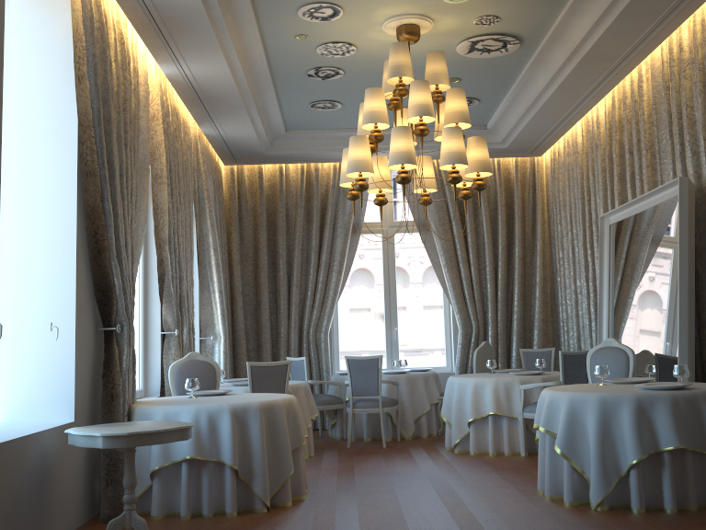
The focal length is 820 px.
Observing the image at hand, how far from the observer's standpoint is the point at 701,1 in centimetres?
688

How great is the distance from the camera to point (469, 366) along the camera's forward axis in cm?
1228

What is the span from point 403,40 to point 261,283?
18.1 feet

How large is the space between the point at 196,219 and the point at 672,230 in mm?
6049

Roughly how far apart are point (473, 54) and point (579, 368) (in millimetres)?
3508

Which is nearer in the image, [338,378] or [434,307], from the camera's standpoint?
[338,378]

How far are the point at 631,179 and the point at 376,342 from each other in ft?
35.6

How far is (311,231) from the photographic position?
41.2 feet

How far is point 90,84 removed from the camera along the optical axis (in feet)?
20.4

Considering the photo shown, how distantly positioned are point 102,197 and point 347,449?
191 inches

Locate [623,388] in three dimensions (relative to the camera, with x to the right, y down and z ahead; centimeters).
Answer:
(210, 96, 635)

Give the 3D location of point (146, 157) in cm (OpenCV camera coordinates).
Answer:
(-197, -102, 778)

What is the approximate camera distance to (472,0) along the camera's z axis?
7.35 metres

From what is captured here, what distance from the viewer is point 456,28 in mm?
8016

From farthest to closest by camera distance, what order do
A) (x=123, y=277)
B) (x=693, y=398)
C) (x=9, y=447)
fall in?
(x=123, y=277) > (x=693, y=398) > (x=9, y=447)

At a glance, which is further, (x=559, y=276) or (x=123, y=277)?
(x=559, y=276)

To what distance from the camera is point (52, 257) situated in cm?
608

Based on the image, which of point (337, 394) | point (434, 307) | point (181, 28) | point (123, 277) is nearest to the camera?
point (123, 277)

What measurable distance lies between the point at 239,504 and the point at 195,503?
342 mm

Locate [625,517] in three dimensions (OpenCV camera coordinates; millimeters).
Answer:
(1887, 1745, 5684)

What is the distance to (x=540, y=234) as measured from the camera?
41.2 feet

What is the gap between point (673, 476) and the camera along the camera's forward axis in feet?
19.1

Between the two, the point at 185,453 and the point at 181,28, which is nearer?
the point at 185,453
